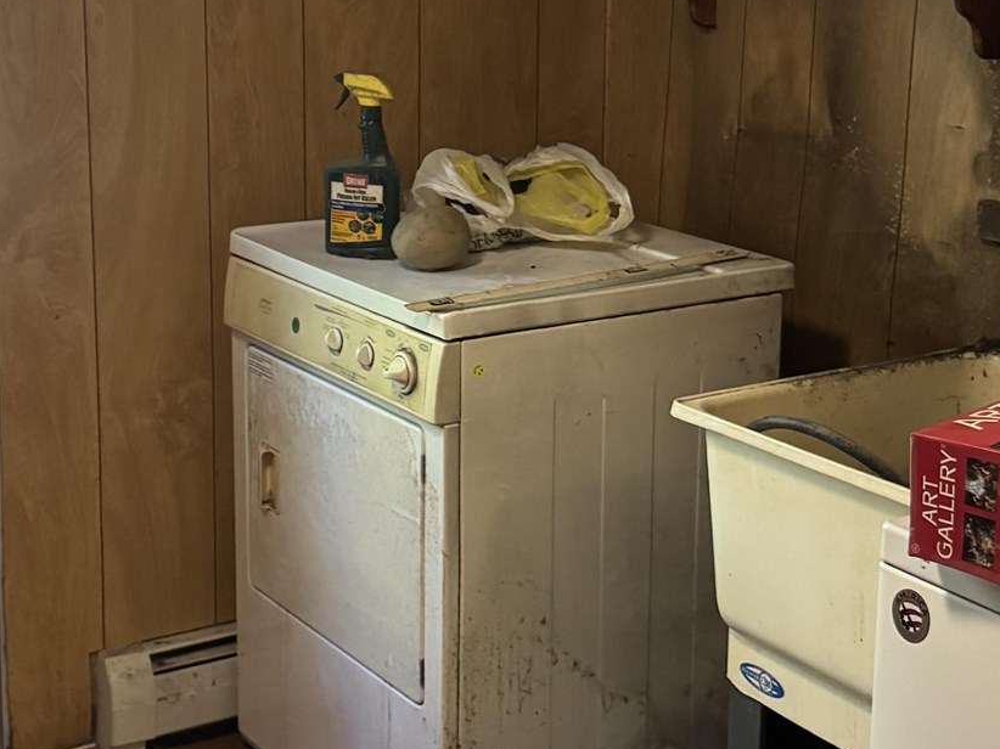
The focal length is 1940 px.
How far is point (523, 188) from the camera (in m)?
3.09
